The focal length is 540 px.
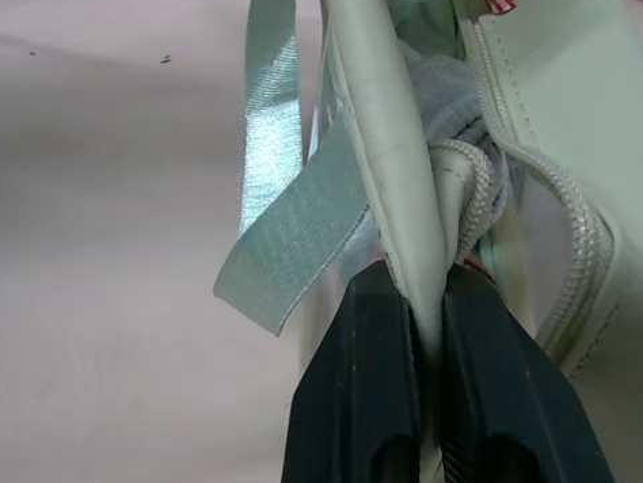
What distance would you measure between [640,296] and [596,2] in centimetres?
8.0

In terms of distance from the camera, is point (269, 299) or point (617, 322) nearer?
point (617, 322)

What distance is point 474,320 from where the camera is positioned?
0.069 m

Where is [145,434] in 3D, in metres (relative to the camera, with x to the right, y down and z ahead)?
(-0.068, 0.075, 0.215)

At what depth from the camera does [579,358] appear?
86 mm

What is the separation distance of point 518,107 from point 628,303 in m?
0.053

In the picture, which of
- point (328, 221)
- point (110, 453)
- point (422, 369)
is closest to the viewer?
point (422, 369)

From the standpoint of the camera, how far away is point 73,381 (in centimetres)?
22.6

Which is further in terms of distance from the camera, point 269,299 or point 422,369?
point 269,299

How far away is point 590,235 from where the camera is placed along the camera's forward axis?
83mm

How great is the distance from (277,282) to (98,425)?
13.9cm

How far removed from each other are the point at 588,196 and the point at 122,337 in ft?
0.658

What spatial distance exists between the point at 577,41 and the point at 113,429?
0.210 m

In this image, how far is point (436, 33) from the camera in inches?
5.62

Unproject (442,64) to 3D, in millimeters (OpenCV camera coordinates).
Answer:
(30, -44, 130)

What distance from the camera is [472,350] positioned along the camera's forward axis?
0.065 metres

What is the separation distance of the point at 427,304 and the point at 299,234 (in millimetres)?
44

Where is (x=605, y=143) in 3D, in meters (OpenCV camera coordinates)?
(0.059, -0.021, 0.106)

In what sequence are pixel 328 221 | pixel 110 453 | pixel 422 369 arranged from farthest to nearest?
pixel 110 453
pixel 328 221
pixel 422 369

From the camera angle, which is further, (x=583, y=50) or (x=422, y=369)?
(x=583, y=50)

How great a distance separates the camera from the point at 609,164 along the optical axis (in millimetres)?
102

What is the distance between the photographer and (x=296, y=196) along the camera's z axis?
11.0 centimetres

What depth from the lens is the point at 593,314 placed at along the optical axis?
0.274ft
